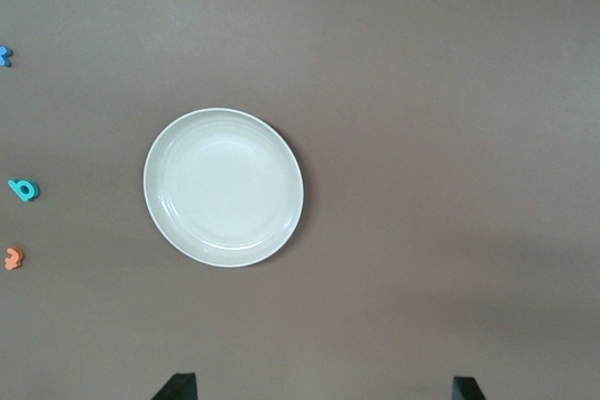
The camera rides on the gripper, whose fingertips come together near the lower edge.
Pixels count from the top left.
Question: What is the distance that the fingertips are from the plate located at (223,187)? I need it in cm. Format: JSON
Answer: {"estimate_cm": 43.5}

